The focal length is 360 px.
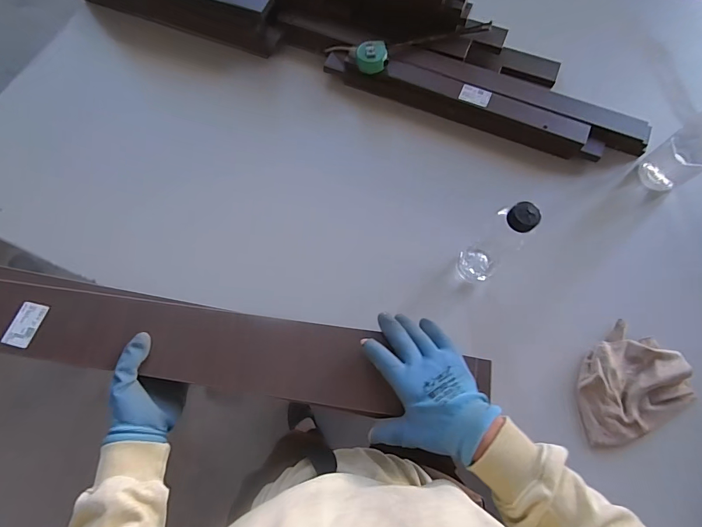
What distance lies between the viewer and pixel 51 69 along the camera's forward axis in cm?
82.4

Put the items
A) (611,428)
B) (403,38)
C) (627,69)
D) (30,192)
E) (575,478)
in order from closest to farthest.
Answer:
1. (575,478)
2. (611,428)
3. (30,192)
4. (403,38)
5. (627,69)

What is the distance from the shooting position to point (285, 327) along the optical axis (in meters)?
0.51

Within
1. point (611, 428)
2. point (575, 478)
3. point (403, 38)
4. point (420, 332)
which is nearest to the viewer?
point (575, 478)

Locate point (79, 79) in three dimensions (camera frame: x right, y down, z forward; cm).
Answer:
(-61.7, -41.7, 82.0)

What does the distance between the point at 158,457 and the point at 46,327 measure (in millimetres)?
258

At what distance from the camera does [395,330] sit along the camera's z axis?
1.516 ft

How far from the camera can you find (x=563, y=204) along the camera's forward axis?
0.76 meters

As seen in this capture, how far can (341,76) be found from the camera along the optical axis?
2.781ft

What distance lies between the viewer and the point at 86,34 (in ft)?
2.89

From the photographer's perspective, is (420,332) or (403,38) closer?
(420,332)

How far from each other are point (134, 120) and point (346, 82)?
1.592 ft

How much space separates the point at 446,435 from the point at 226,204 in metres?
0.69

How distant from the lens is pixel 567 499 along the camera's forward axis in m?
0.33

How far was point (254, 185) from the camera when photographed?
845 mm

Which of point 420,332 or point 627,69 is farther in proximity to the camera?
point 627,69

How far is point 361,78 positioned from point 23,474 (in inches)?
74.69

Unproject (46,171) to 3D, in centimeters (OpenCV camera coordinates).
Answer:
(-63.1, -19.0, 75.0)

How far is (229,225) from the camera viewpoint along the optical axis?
0.85m

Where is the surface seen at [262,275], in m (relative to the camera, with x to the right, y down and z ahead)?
(-0.208, 0.028, 0.851)

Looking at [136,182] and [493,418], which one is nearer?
[493,418]

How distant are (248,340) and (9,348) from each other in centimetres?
33.5

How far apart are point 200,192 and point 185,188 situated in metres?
0.03
